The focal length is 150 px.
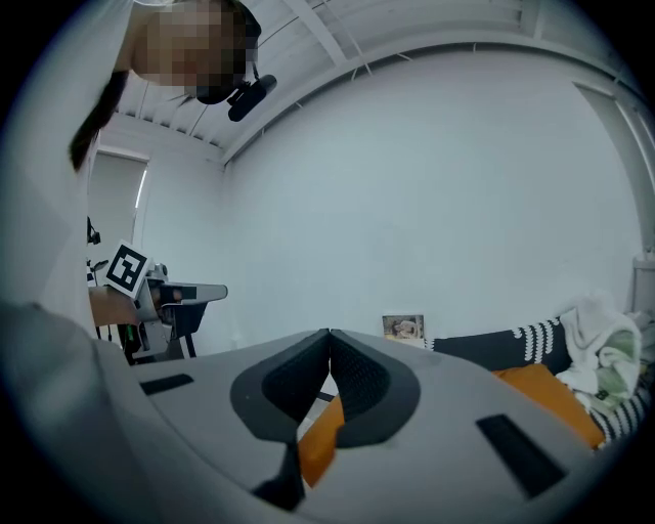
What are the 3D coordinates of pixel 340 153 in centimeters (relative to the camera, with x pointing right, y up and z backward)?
(8.1, 75.8, -96.2)

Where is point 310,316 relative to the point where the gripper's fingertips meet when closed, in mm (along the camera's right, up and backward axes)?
(-122, -348, -952)

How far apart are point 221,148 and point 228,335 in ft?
8.730

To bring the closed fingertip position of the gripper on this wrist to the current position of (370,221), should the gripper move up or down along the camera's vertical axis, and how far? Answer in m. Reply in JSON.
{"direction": "up", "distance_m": 0.275}

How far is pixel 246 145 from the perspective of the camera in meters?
1.701

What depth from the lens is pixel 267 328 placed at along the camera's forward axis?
4.323ft

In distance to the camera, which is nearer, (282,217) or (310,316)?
(310,316)

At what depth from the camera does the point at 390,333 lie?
0.763 metres

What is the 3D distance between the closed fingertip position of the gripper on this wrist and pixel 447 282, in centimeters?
79.3

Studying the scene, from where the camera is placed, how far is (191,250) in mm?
1489

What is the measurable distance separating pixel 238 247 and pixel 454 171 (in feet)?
6.460

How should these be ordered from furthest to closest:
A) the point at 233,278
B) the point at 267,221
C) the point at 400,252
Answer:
the point at 233,278 > the point at 267,221 > the point at 400,252

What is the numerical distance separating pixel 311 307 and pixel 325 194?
0.788 m

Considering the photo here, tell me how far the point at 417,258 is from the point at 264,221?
4.181 ft

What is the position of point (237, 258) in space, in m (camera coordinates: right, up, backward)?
(-1.030, 0.022, -1.609)

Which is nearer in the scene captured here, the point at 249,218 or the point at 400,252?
the point at 400,252

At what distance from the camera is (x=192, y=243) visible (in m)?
1.505

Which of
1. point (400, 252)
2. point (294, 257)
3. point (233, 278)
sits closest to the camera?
point (400, 252)

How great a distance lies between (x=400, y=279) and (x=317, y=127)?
4.447ft

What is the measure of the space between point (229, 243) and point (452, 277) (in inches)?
85.33

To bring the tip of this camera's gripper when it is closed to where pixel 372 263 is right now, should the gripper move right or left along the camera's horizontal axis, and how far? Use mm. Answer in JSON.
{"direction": "right", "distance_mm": 248}

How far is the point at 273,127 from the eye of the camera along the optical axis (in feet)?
4.621

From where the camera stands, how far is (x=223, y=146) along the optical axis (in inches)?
68.26

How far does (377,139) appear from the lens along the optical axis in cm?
82.5

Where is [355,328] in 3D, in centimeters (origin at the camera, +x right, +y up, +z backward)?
(16.1, -40.8, -88.1)

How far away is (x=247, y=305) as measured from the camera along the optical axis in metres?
1.498

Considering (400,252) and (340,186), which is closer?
(400,252)
